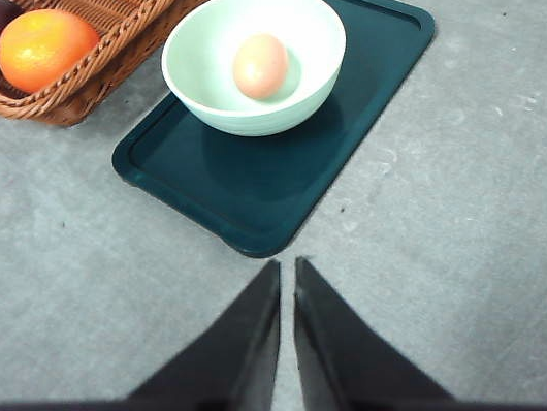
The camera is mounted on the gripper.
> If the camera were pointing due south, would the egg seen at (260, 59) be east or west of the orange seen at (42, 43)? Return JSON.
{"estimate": "west"}
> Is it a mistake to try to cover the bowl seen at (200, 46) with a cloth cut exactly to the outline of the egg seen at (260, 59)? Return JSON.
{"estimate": "yes"}
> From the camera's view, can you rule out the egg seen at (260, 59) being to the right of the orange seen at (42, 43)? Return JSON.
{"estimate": "no"}
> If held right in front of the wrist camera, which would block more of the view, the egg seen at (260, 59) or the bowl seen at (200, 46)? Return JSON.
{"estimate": "the bowl"}
